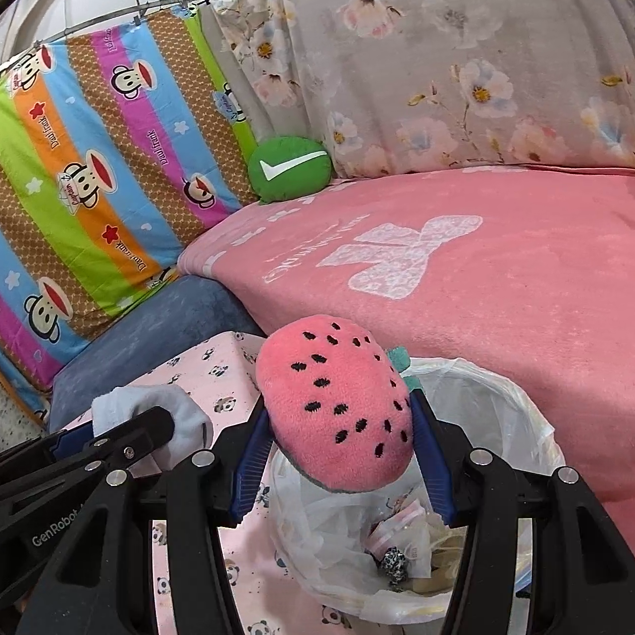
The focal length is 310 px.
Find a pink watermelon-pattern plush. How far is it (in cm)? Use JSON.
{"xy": [336, 397], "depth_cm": 10.1}
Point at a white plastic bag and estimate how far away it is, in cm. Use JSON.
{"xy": [303, 514], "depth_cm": 22.6}
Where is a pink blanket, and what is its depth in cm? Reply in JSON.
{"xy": [574, 285], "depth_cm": 29.0}
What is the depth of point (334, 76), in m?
0.817
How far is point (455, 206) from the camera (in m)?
0.579
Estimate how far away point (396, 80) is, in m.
0.713
